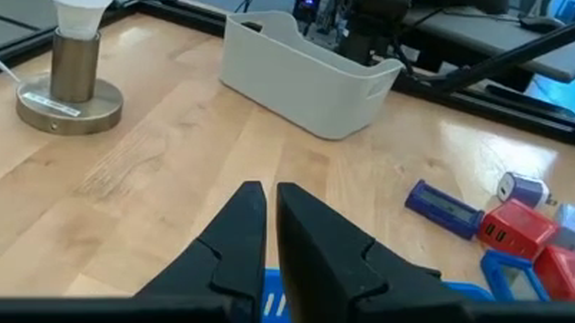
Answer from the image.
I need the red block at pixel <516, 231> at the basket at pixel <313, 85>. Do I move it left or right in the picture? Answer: Left
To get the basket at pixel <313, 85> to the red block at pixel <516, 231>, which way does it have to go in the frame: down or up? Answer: Down
